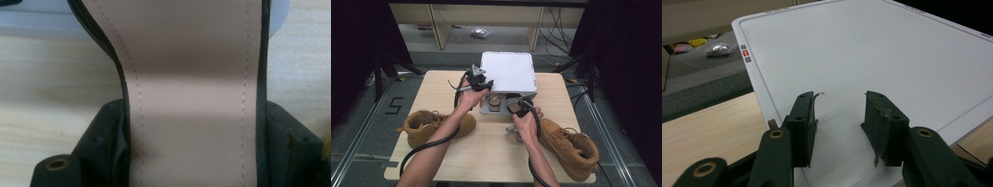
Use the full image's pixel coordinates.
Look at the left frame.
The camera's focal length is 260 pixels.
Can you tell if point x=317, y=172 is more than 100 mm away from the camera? no
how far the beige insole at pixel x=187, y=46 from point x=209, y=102 roughly 18 mm
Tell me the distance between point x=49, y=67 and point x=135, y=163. Around 98 mm.
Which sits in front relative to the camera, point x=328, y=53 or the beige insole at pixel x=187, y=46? Looks like the beige insole at pixel x=187, y=46.
